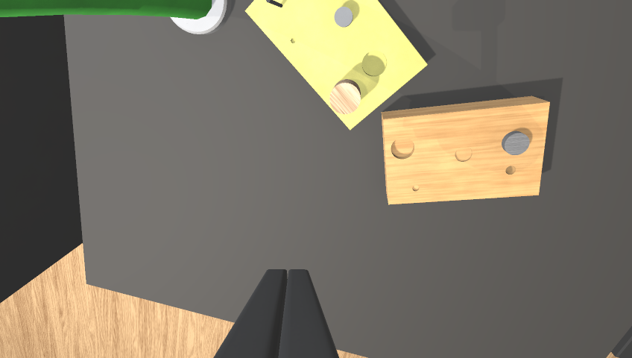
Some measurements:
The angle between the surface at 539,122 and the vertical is 90°.
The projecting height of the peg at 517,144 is 1.0 centimetres.
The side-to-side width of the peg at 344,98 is 3.9 centimetres.
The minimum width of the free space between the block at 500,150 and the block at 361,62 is 1.3 centimetres.
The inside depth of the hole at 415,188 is 0.4 centimetres.
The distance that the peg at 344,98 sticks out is 4.4 centimetres.
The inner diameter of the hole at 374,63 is 3.3 centimetres.
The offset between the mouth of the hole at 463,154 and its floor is 0.3 centimetres.
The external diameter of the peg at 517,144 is 3.0 centimetres.
